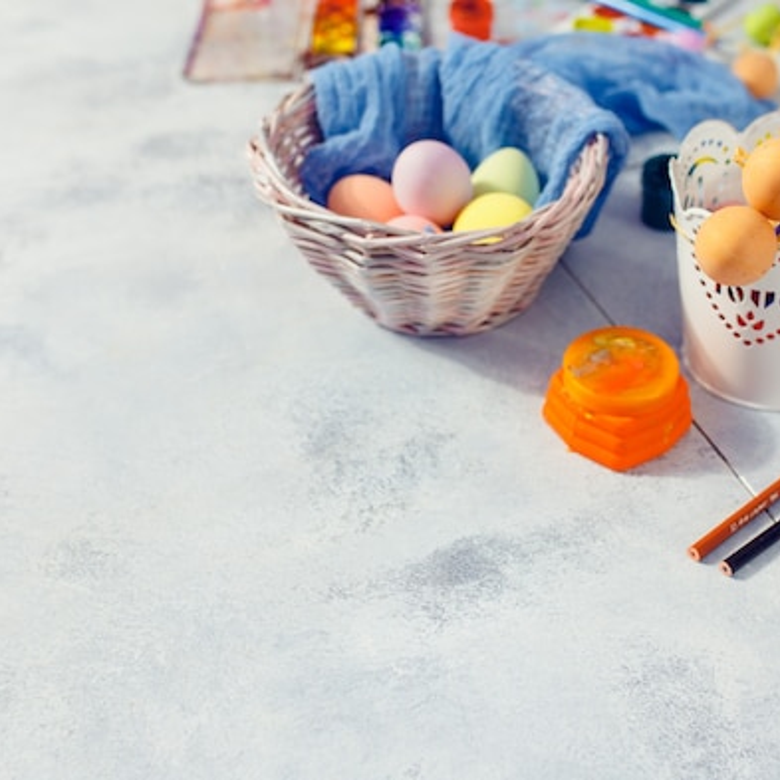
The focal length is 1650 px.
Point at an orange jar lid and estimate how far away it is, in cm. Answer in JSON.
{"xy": [620, 372], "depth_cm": 89.1}
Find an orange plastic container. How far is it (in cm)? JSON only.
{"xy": [618, 397], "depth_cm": 87.1}
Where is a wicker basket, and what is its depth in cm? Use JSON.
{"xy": [419, 259], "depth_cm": 88.1}
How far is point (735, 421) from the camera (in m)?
0.917
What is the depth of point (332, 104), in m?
1.022
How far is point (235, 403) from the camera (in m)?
0.944
